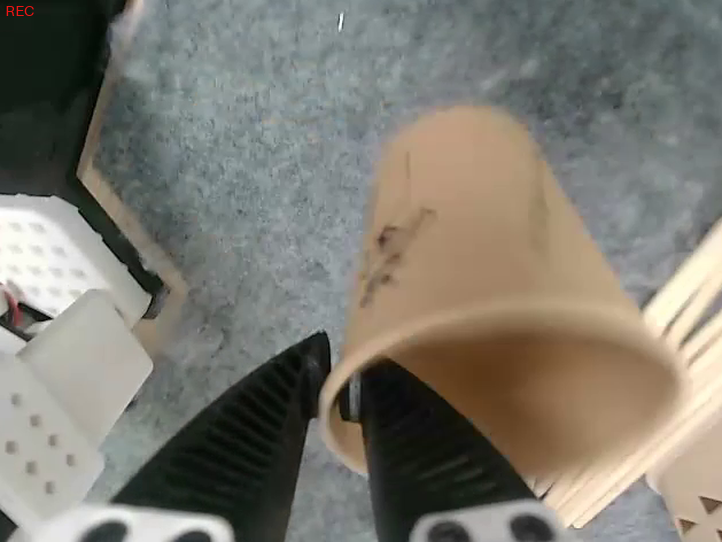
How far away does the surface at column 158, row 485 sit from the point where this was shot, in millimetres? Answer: 82
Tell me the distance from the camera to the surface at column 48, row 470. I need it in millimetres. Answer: 156
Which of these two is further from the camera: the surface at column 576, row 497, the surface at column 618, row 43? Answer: surface at column 576, row 497
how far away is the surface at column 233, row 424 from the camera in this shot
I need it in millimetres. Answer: 96
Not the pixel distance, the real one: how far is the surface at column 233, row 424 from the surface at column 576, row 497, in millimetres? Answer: 224
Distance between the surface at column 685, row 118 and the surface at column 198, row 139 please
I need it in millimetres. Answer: 167
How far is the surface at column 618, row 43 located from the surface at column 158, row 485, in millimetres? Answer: 170
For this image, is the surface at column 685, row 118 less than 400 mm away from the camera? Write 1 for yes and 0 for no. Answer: 1
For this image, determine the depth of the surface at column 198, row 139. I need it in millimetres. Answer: 191
